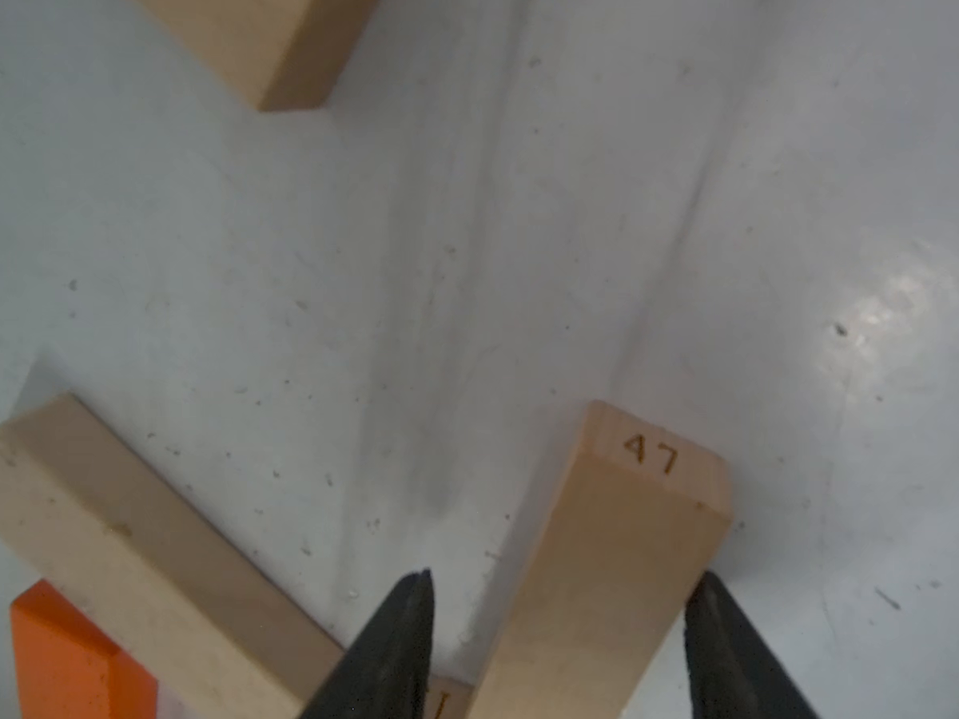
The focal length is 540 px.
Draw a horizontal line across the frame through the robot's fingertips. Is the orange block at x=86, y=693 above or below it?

Below

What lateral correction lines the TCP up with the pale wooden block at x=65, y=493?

Left by 102 mm

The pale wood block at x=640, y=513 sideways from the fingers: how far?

Right by 12 mm

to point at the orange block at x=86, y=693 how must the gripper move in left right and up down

Left by 118 mm and down by 54 mm

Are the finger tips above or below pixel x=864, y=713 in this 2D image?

Above

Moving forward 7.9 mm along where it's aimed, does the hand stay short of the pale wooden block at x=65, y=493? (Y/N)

Y

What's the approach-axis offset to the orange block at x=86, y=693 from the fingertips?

14 mm

